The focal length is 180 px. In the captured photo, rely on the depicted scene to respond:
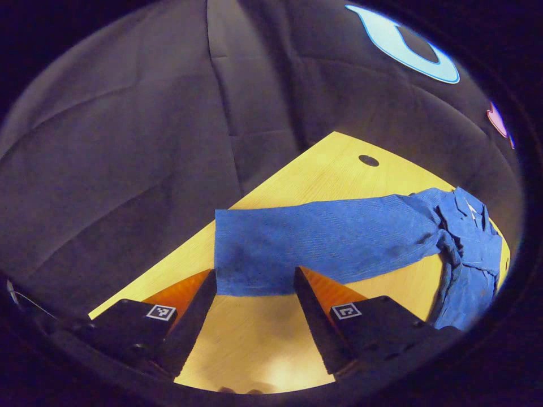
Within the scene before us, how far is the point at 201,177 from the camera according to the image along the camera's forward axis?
20.44 inches

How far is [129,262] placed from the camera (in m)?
0.421

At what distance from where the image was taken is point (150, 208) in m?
0.433

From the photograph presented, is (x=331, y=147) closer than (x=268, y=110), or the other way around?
(x=331, y=147)

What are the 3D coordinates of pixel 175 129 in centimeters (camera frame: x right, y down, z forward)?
(-25.1, -23.0, 39.9)

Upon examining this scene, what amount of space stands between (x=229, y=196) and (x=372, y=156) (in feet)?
1.575

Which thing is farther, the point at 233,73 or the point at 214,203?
the point at 214,203

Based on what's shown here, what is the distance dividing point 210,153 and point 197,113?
0.146 metres

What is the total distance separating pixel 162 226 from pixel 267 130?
1.626ft

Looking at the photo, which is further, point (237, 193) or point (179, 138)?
point (237, 193)

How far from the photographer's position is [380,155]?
401mm

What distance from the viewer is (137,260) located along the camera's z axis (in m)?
0.442

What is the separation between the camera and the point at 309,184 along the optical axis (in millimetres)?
306

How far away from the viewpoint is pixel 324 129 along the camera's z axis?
1.615 feet

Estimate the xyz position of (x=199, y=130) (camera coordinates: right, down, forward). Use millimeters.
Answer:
(-200, -240, 452)

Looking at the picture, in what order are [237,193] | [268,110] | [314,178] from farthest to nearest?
[237,193], [268,110], [314,178]

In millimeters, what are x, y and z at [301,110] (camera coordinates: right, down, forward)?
(98, -318, 476)

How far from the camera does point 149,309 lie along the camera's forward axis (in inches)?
2.49

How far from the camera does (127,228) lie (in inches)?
15.33

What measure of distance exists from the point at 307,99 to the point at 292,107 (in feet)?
0.243

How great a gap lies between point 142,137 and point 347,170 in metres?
0.489

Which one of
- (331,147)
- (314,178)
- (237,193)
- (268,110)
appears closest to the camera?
(314,178)

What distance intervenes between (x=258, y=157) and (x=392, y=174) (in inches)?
17.61
